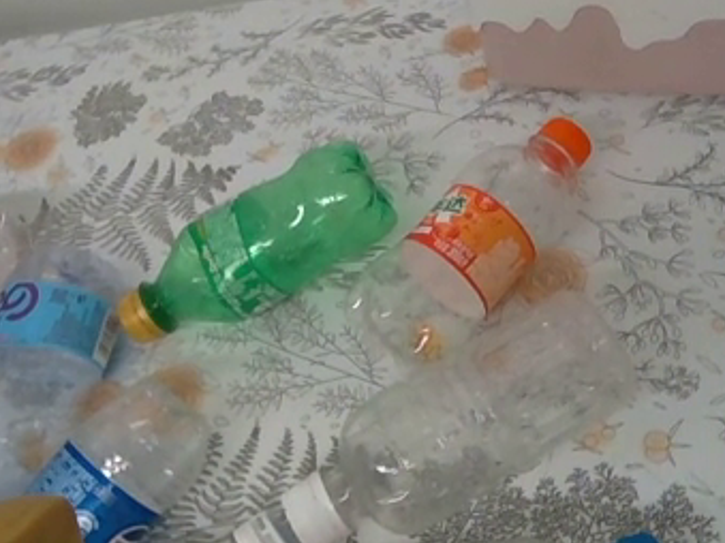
How much further away from here is the spot at [430, 56] than the spot at [210, 360]?
Options: 14.2 centimetres | 8.8 centimetres | 23.0 centimetres
8.8 centimetres
How much further away from here is the spot at [501, 137] than the spot at [512, 407]?
Options: 11.9 centimetres | 7.0 centimetres
11.9 centimetres
Compute the norm of the vector from the orange-capped bottle at [473, 242] to the green bottle at [259, 242].
Options: 7.9 centimetres | 11.3 centimetres
11.3 centimetres
What's the range from the camera to the orange-capped bottle at [473, 242]?
Options: 20.2 centimetres | 40.3 centimetres | 80.5 centimetres | 160.6 centimetres
40.3 centimetres
Depth reading at the spot at [229, 473]?
Options: 80.9 centimetres | 43.5 centimetres | 150.5 centimetres
43.5 centimetres
Find the distance between the green bottle at [259, 242] and the camera.
Options: 95.7 centimetres | 44.2 centimetres | 207.1 centimetres
44.2 centimetres
How much is the distance from the spot at [512, 407] to the spot at [210, 360]?
Options: 8.7 centimetres | 17.6 centimetres | 4.3 centimetres
17.6 centimetres
